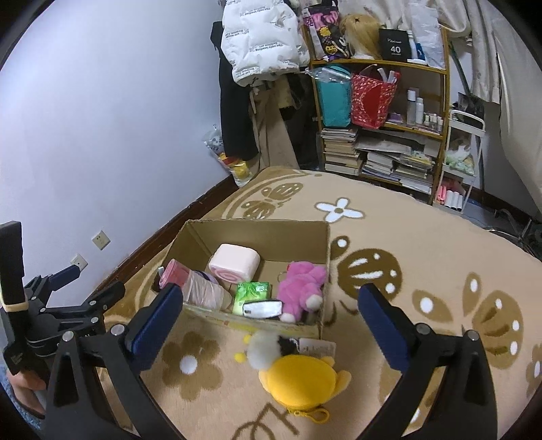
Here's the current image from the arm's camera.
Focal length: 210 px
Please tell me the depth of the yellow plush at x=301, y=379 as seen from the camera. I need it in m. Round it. 0.20
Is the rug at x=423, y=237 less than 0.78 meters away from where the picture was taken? Yep.
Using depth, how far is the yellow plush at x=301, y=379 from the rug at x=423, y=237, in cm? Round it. 35
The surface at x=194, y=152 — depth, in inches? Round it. 46
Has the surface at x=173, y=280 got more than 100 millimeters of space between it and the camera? Yep.
